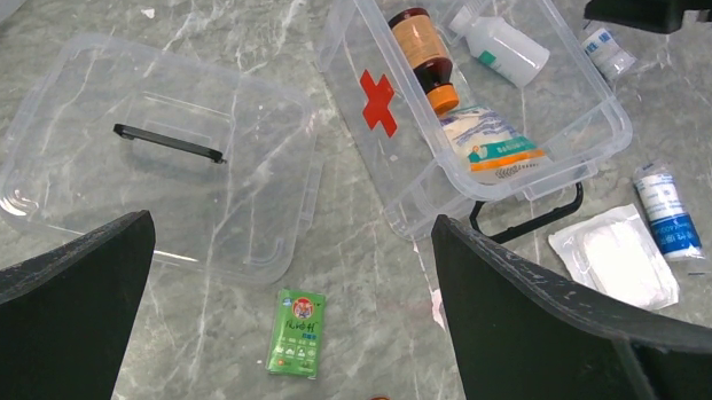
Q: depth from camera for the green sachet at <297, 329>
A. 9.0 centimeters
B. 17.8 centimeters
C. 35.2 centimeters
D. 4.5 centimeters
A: C
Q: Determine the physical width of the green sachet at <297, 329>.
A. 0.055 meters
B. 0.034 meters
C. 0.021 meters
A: B
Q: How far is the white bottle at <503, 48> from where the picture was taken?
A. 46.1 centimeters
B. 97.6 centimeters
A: A
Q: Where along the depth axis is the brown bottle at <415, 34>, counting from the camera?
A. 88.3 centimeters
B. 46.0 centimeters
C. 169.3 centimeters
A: B
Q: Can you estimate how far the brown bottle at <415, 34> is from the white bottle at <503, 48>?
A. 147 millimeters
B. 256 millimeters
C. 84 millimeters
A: C
